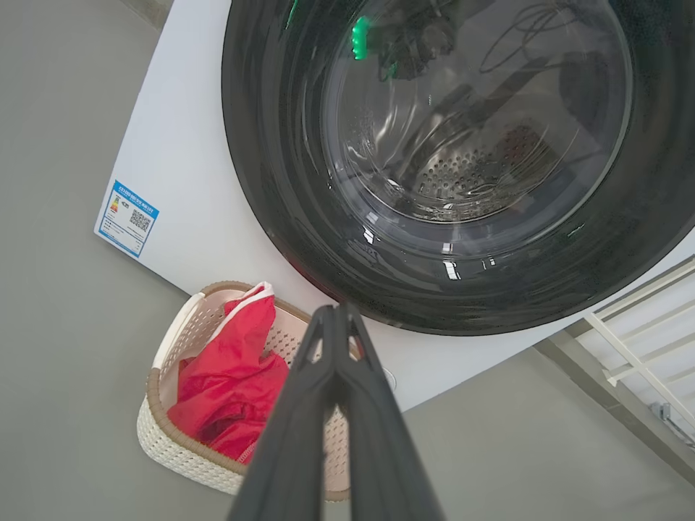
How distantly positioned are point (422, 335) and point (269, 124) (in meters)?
0.339

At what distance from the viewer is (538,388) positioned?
1126 mm

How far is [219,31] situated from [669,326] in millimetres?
1542

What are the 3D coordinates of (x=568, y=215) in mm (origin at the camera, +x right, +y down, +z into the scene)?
(227, -45, 358)

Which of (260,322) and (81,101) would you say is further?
(81,101)

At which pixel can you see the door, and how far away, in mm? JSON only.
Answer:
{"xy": [274, 144], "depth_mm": 340}

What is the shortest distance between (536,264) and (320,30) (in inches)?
12.37

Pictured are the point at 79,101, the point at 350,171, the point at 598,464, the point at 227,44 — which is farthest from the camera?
the point at 598,464

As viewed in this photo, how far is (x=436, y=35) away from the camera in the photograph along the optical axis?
30.5 centimetres

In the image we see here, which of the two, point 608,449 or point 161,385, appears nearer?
point 161,385

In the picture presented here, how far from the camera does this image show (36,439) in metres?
0.335

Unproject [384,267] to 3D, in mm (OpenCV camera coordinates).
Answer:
(43, 8, 410)

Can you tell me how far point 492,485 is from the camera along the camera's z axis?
28.15 inches

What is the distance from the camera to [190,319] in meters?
0.400

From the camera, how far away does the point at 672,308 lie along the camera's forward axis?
1139 millimetres

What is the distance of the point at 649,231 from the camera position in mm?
329

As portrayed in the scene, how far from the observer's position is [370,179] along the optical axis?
397mm

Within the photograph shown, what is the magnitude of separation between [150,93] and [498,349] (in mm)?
524
